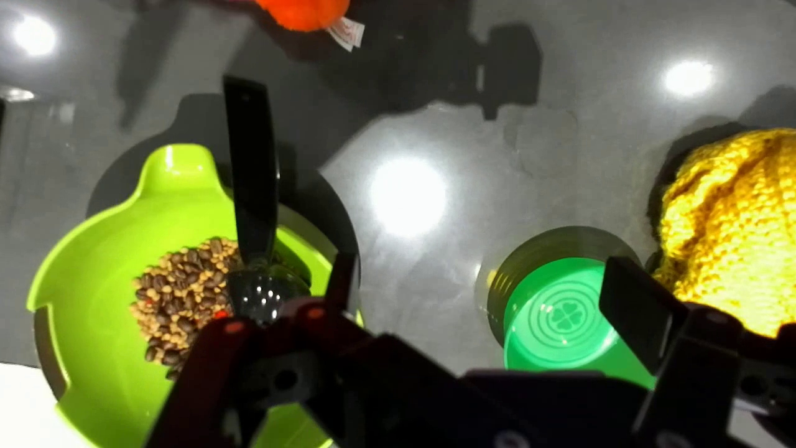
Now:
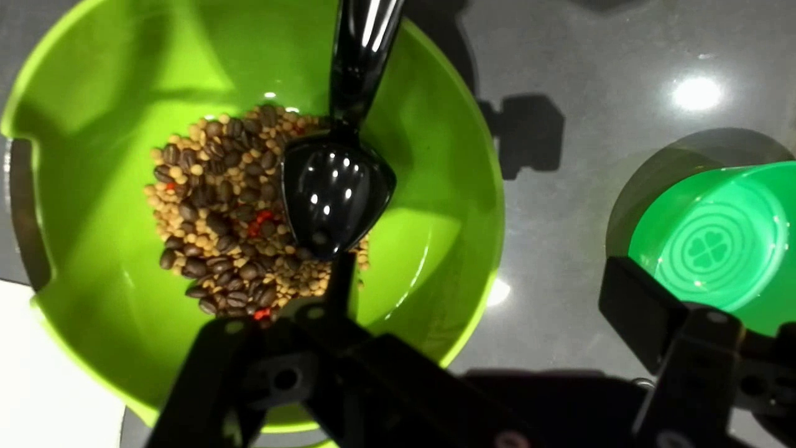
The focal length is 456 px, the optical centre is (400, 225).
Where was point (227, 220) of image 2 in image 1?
[192, 321]
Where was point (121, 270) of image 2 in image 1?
[116, 368]
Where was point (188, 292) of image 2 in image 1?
[167, 376]
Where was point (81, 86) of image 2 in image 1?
[77, 264]
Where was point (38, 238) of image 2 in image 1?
[54, 359]
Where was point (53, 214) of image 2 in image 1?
[63, 339]
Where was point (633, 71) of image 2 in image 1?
[490, 191]
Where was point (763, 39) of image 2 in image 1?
[587, 162]
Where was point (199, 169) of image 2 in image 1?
[168, 288]
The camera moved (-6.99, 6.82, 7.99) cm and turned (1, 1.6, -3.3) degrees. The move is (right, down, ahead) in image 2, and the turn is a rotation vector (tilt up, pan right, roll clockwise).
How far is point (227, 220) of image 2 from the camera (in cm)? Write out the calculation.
Match in image 1: (192, 321)
Lens distortion: small
Corrected for the turn = (192, 321) rotated by (-1, -1.6, 3.3) degrees = (170, 318)
Parallax in y = 318 - 220 = 98 px
Pixels from centre = 318 - 225 = 93 px
Depth = (focal length * move down - pixels from centre * move ahead) / parallax = (456 * 6.82 - 93 * 7.99) / 98 = (3109.92 - 743.07) / 98 = 2366.85 / 98 = 24.2 cm
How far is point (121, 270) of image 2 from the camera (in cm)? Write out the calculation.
Match in image 1: (116, 368)
Lens distortion: small
Corrected for the turn = (116, 368) rotated by (-1, -1.6, 3.3) degrees = (88, 362)
Parallax in y = 362 - 270 = 92 px
Pixels from centre = 362 - 225 = 137 px
Depth = (focal length * move down - pixels from centre * move ahead) / parallax = (456 * 6.82 - 137 * 7.99) / 92 = (3109.92 - 1094.63) / 92 = 2015.29 / 92 = 21.9 cm
